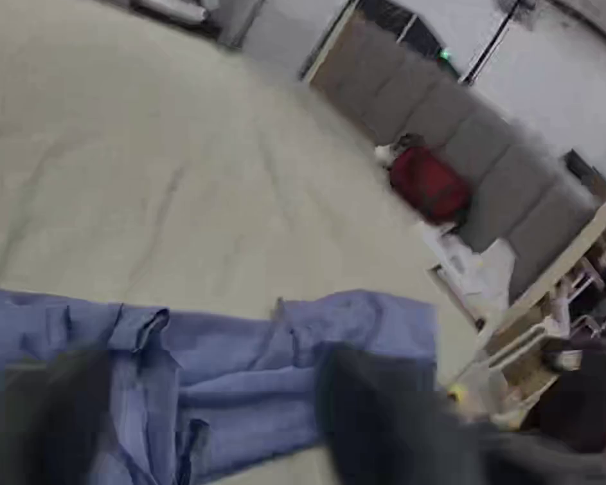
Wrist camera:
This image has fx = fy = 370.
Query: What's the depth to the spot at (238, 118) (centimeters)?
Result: 66.5
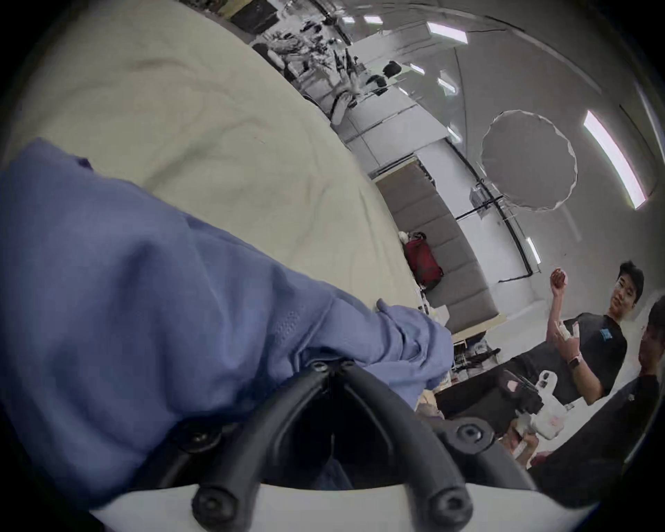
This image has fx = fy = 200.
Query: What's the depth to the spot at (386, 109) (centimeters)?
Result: 270.7
